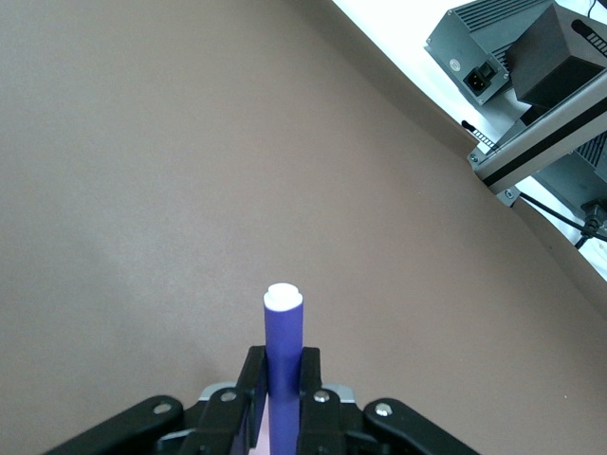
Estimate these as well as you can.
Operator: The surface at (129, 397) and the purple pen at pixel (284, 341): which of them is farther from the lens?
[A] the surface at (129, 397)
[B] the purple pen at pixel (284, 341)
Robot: [A]
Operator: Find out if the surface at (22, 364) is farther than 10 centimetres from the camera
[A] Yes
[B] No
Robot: [A]
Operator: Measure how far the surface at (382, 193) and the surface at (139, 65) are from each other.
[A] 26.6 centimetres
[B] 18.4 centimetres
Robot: [A]
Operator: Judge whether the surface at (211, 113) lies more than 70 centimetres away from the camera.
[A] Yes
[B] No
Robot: [B]
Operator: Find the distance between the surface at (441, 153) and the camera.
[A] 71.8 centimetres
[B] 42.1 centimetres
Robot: [B]
